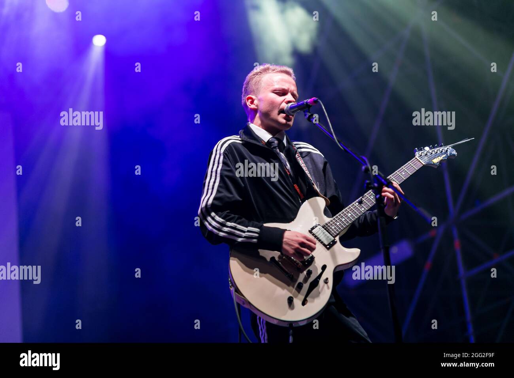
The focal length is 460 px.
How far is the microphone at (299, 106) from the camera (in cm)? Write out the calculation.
Edge pixels: (284, 112), (318, 100)
Physical size across the line of sight ≈ 22.2 cm
Apparent size = sqrt((318 - 284)^2 + (112 - 100)^2) = 36 px
Depth = focal length * physical size / apparent size = 460 * 22.2 / 36 = 283.7 cm
